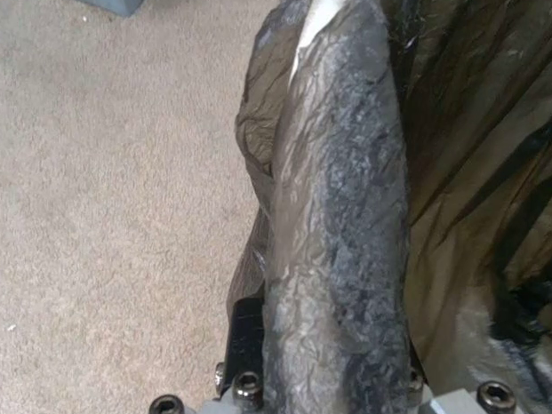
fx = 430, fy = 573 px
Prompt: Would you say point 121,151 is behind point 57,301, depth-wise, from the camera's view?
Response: Yes

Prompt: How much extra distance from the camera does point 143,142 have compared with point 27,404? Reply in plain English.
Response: Around 110 mm deeper.

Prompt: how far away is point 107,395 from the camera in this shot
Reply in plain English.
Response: Somewhere near 372 mm.

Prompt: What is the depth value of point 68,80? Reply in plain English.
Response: About 534 mm from the camera.

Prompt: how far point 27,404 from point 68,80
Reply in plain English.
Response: The distance is about 298 mm.

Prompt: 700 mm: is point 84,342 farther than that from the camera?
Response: No

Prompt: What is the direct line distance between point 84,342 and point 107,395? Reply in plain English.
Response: I get 48 mm.

